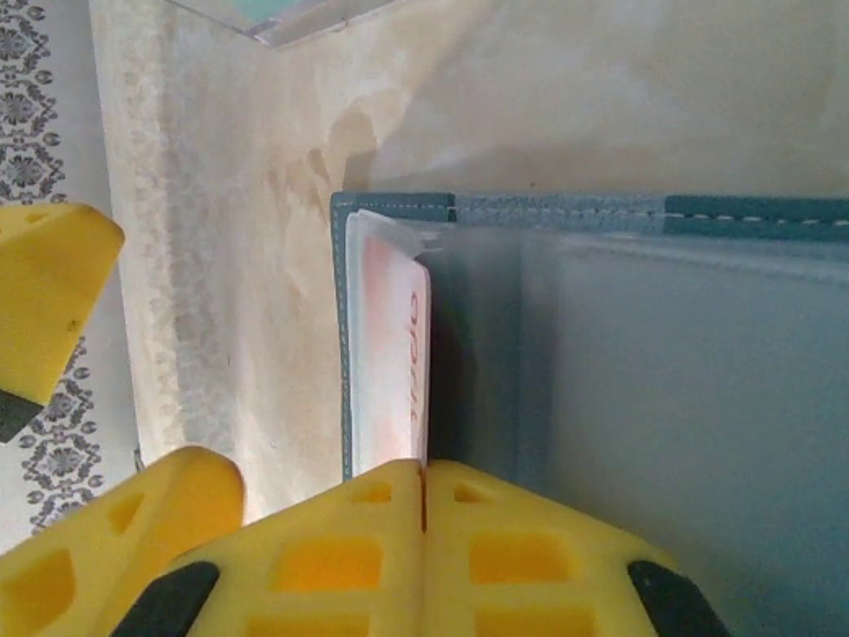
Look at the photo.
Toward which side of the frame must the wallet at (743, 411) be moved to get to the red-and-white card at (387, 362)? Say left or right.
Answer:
Left
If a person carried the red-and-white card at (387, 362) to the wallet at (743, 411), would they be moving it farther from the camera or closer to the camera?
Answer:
Closer
